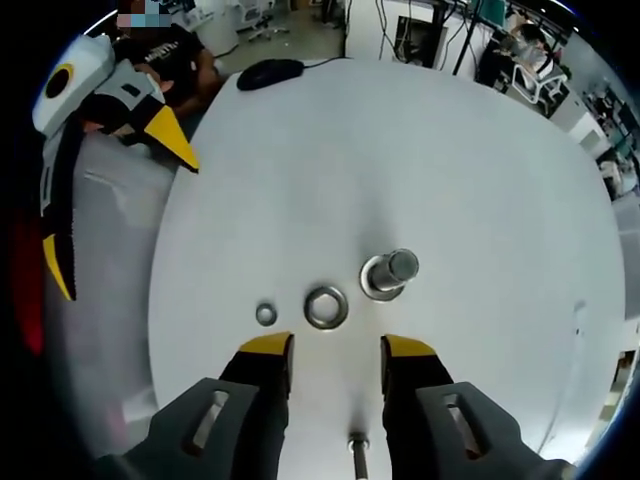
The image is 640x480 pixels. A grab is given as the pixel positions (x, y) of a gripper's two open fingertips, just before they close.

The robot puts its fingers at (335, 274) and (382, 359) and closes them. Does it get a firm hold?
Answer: No

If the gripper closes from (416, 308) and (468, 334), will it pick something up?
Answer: No

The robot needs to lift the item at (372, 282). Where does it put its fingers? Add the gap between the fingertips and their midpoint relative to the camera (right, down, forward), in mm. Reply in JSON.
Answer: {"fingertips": [[367, 247], [405, 305]], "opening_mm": 45, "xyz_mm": [38, 21, 131]}

